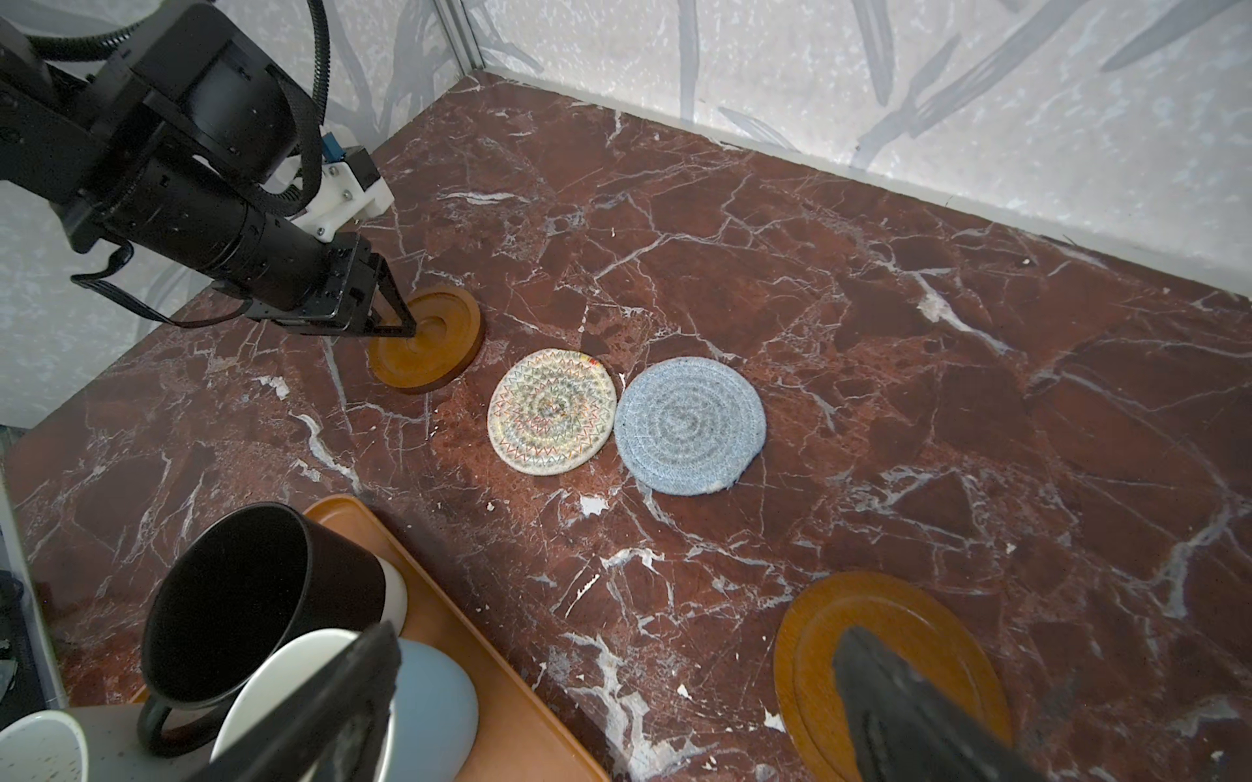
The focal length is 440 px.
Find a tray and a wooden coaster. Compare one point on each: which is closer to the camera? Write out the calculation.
Tray: pixel (523, 745), depth ≈ 25.4 cm
Wooden coaster: pixel (419, 362), depth ≈ 39.7 cm
Comparison: 25.4 < 39.7
Closer: tray
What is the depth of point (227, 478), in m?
0.389
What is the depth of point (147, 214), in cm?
23.3
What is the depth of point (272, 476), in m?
0.380
